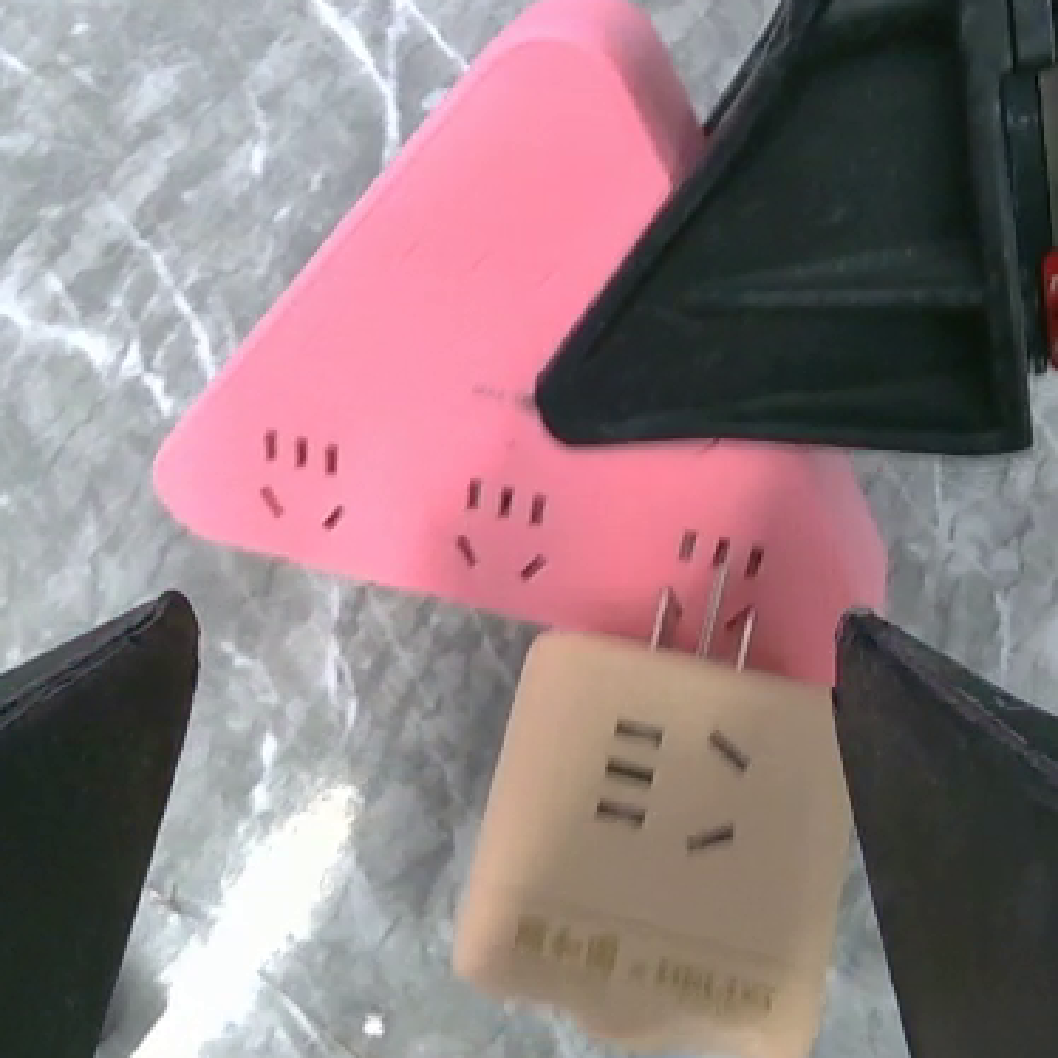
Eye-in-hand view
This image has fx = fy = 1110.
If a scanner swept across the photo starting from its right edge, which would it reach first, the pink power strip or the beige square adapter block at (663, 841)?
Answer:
The beige square adapter block
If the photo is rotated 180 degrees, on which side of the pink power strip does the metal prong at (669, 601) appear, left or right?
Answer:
Left
